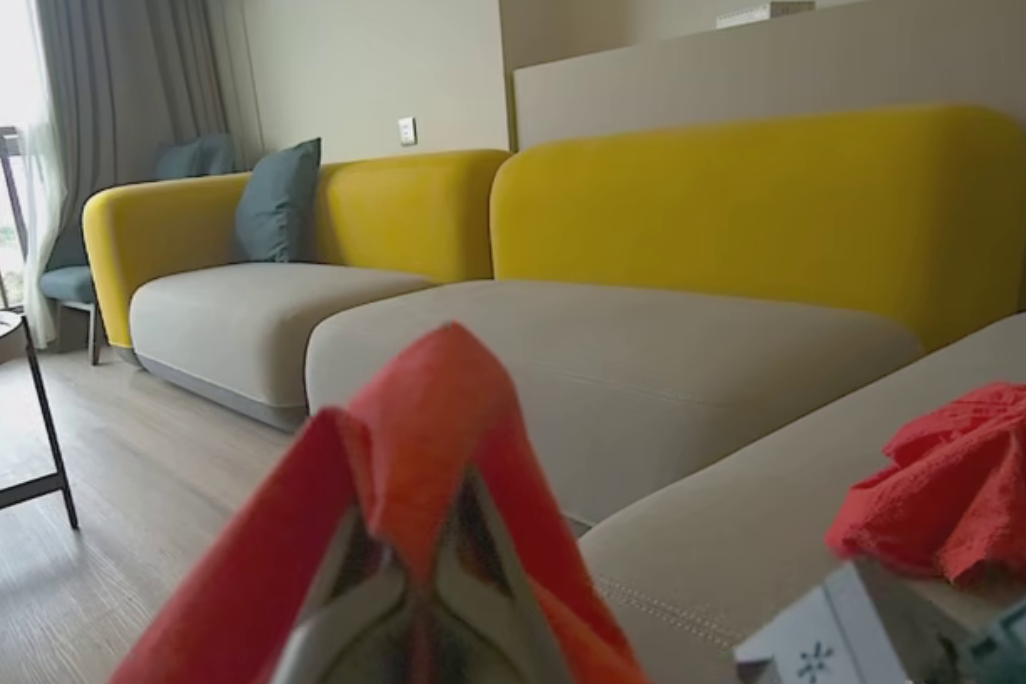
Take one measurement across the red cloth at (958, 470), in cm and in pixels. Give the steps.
True size ≈ 11.4 cm
Endpoints: (930, 412), (1009, 576)
Size in the image = sqrt((1009 - 930)^2 + (576 - 412)^2) = 182 px
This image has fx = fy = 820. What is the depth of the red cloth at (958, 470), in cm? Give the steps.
Depth = focal length * true size / size in the image = 820 * 11.4 / 182 = 51.4 cm
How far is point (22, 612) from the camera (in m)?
1.365
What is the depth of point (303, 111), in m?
3.194
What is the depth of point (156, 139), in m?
3.496
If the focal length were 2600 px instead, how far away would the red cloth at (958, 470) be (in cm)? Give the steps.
Depth = focal length * true size / size in the image = 2600 * 11.4 / 182 = 162.9 cm
